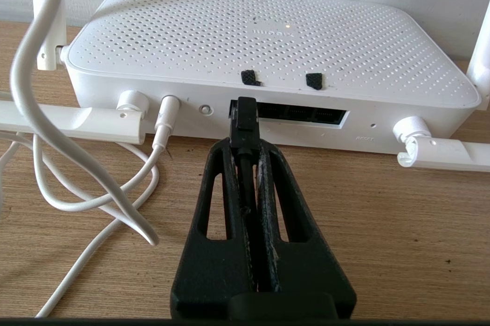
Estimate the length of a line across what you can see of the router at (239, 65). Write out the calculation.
True size ≈ 21.2 cm
Endpoints: (62, 50), (472, 85)
Apparent size = sqrt((472 - 62)^2 + (85 - 50)^2) = 411 px
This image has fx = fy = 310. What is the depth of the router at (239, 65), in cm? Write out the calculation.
Distance from the camera = focal length * true size / apparent size = 310 * 21.2 / 411 = 16.0 cm
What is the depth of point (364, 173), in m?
0.160
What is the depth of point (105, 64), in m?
0.146
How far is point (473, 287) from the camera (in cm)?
12.5
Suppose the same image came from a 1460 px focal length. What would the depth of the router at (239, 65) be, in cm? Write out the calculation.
Distance from the camera = focal length * true size / apparent size = 1460 * 21.2 / 411 = 75.3 cm
